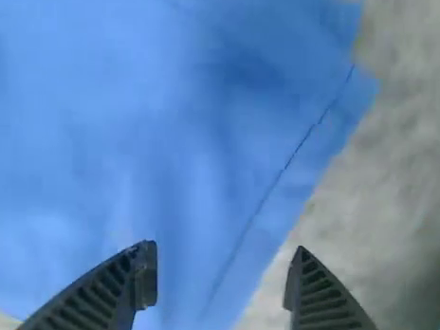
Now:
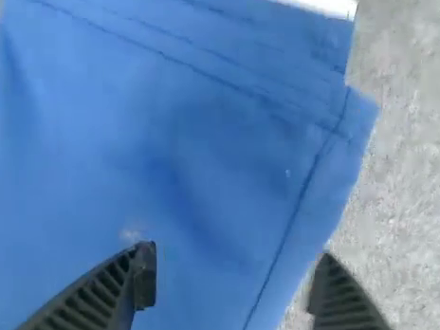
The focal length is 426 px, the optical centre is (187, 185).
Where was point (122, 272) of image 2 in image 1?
on the gripper
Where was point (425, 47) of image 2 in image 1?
out of view
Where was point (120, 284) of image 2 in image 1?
on the gripper
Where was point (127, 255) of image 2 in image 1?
on the gripper
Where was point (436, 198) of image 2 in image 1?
out of view
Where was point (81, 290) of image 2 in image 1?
on the gripper
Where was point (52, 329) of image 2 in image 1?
on the gripper
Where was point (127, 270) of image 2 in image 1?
on the gripper
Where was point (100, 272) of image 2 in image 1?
on the gripper
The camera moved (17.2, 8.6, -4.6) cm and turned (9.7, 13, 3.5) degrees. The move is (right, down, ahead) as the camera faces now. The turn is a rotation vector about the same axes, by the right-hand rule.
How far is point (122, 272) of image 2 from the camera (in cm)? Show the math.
Same point in image 1: it moves with the camera, so can't triangulate
Depth by eye ≈ 11.5 cm
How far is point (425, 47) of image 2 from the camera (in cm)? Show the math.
Same point in image 1: out of view, so can't triangulate
Depth by eye ≈ 28.8 cm
